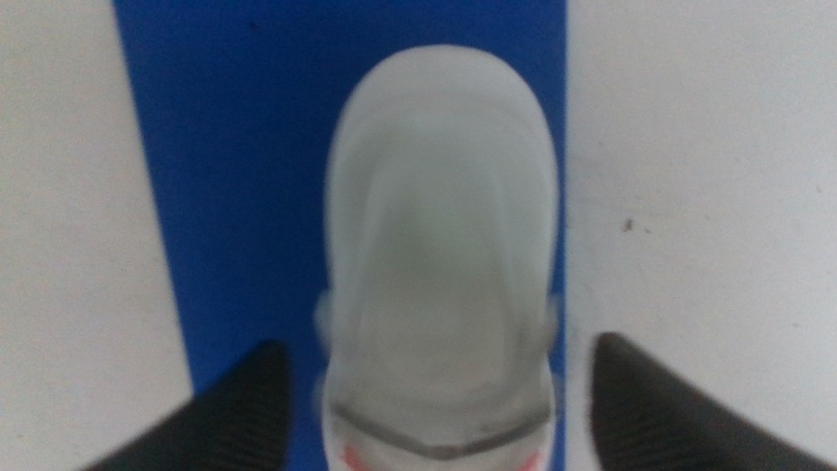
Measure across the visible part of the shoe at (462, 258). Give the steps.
True span: about 5.4 cm
Endpoints: (328, 258), (552, 258)
Span in pixels = 552 - 328 = 224 px
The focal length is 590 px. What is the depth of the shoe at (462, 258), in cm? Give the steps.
Depth = focal length * true span / span in pixels = 590 * 5.4 / 224 = 14.2 cm
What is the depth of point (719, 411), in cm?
8.7
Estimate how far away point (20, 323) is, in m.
0.153
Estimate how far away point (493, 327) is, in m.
0.138
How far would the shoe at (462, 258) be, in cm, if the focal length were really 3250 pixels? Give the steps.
Depth = focal length * true span / span in pixels = 3250 * 5.4 / 224 = 78.3 cm
